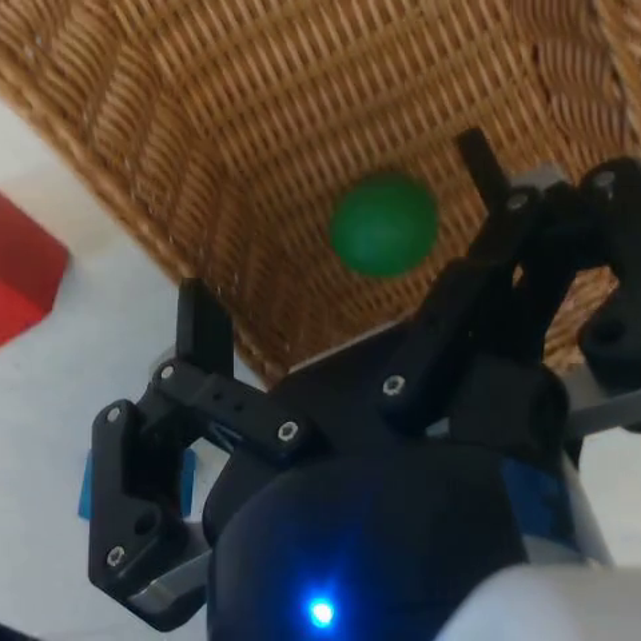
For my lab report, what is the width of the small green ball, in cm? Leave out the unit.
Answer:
4.2
